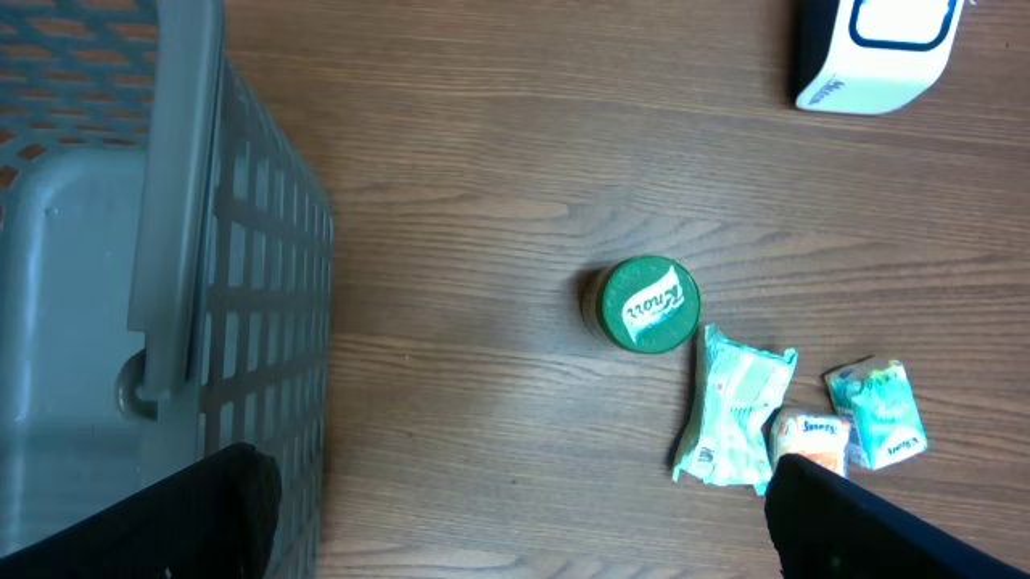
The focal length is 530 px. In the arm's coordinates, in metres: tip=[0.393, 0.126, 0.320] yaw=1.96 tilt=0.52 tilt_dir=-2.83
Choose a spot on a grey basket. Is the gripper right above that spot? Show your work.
Grey basket: pixel (166, 216)
Spot straight below the gripper: (497, 358)
Gap right in the image ≈ -0.097 m
Gap up in the image ≈ 0.057 m
Image right, in the arm's axes = (cos(yaw), sin(yaw)) = (cos(1.96), sin(1.96)) = (-0.379, 0.925)
Image up, in the arm's axes = (-sin(yaw), cos(yaw)) = (-0.925, -0.379)
Move = gap right × image right + gap up × image up = -0.097 × (-0.379, 0.925) + 0.057 × (-0.925, -0.379) = (-0.016, -0.111) m
Goal = tip + move = (0.393, 0.126) + (-0.016, -0.111) = (0.377, 0.015) m
Length of the move = √((-0.016)² + (-0.111)²) = 0.112 m
Lined up (within 0.02 m)? 0.112 ≥ 0.02, so no
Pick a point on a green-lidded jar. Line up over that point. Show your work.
Green-lidded jar: pixel (641, 299)
Spot straight below the gripper: (497, 358)
Gap right in the image ≈ 0.092 m
Gap up in the image ≈ 0.045 m
Image right, in the arm's axes = (cos(yaw), sin(yaw)) = (cos(1.96), sin(1.96)) = (-0.379, 0.925)
Image up, in the arm's axes = (-sin(yaw), cos(yaw)) = (-0.925, -0.379)
Move = gap right × image right + gap up × image up = 0.092 × (-0.379, 0.925) + 0.045 × (-0.925, -0.379) = (-0.076, 0.068) m
Goal = tip + move = (0.393, 0.126) + (-0.076, 0.068) = (0.317, 0.194) m
Length of the move = √((-0.076)² + 0.068²) = 0.102 m
Lined up to begin with (within 0.02 m)? 0.102 ≥ 0.02, so no
